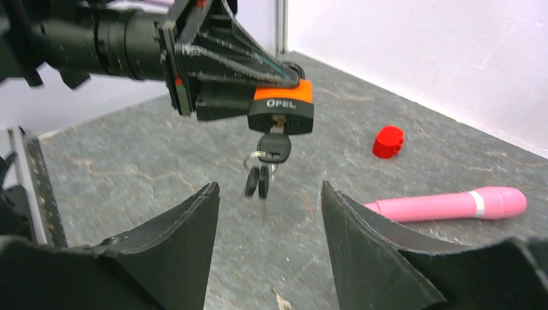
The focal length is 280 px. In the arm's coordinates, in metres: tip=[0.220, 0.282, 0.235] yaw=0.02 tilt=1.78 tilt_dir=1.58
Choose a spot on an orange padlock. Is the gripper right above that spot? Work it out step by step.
Orange padlock: at (281, 106)
Going straight down, the gripper lands: below the picture
Error right in the picture ≈ 0.007 m
Error up in the picture ≈ 0.061 m
Picture right, in the arm's axes = (cos(yaw), sin(yaw)) = (cos(0.02), sin(0.02)) = (1.000, 0.020)
Picture up, in the arm's axes = (-sin(yaw), cos(yaw)) = (-0.020, 1.000)
Move = error right × picture right + error up × picture up = 0.007 × (1.000, 0.020) + 0.061 × (-0.020, 1.000) = (0.006, 0.061) m
New position = tip + move = (0.220, 0.282) + (0.006, 0.061) = (0.226, 0.343) m
Length of the move = √(0.006² + 0.061²) = 0.061 m
Lined up (within 0.02 m)? 0.061 ≥ 0.02, so no
